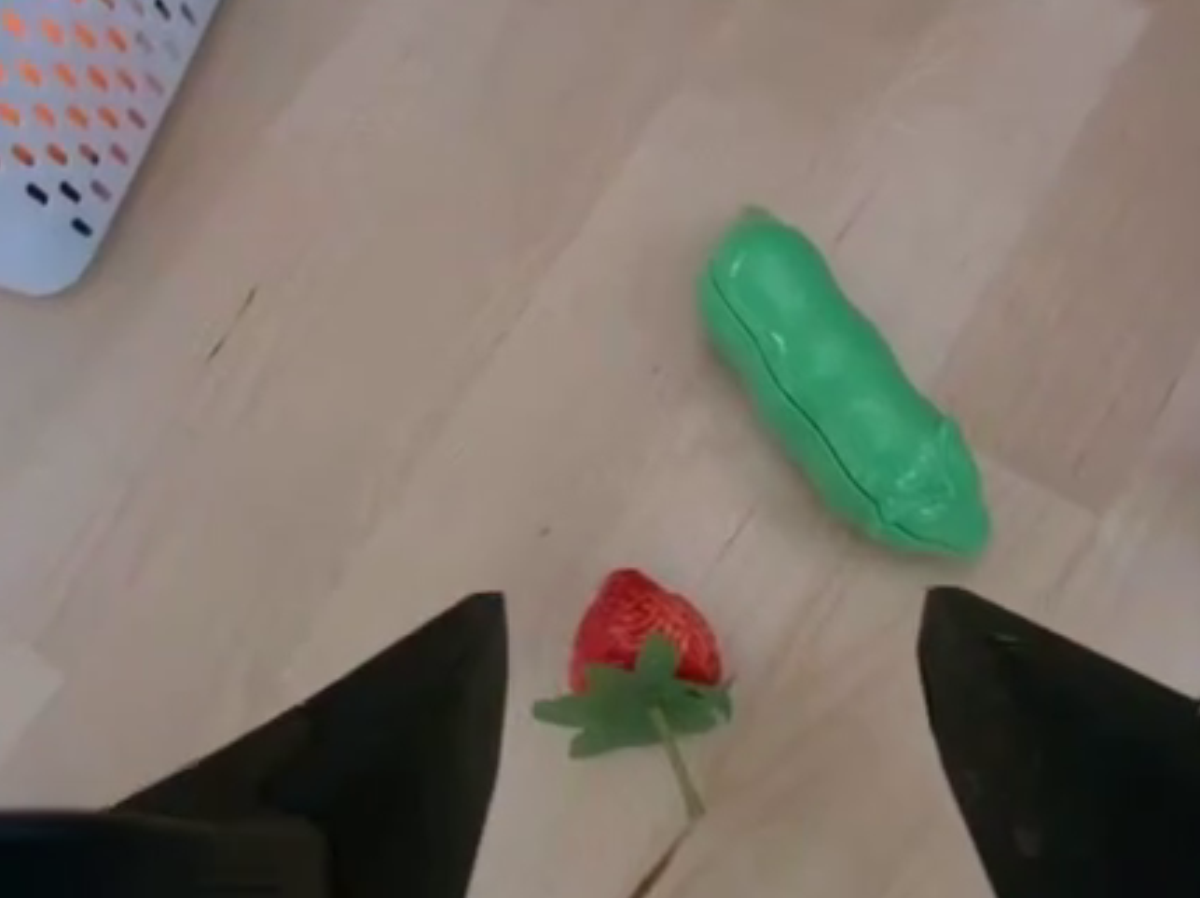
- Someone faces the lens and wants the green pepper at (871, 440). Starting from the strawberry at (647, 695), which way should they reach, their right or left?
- left
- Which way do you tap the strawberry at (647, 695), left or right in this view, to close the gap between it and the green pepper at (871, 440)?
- right
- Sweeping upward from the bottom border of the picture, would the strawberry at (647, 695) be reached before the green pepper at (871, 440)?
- yes
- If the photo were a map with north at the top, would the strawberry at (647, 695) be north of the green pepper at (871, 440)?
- no
